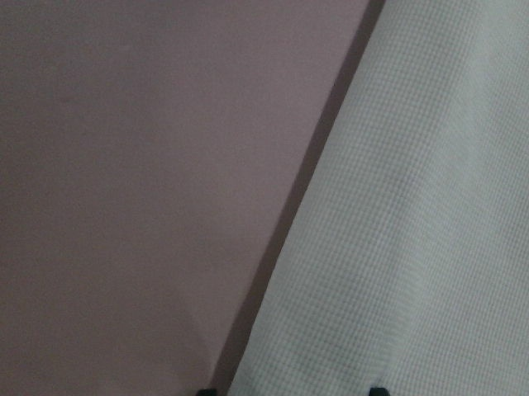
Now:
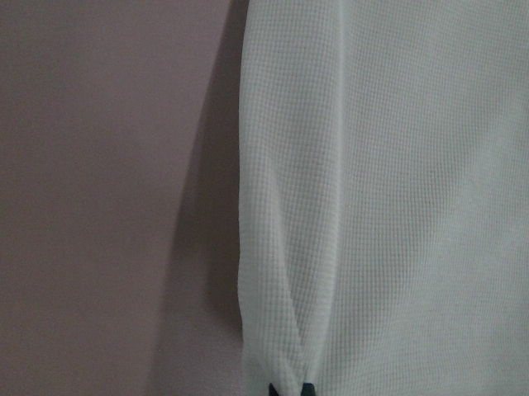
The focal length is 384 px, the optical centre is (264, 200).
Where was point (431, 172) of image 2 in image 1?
out of view
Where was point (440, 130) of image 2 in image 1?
out of view
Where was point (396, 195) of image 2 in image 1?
out of view
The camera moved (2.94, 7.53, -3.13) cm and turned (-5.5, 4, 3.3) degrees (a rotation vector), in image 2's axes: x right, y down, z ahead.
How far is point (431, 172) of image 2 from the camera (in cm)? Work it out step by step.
Match in image 1: out of view, so can't triangulate
Estimated depth ≈ 20.9 cm
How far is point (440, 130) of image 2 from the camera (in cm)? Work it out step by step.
Match in image 1: out of view, so can't triangulate
Estimated depth ≈ 21.5 cm
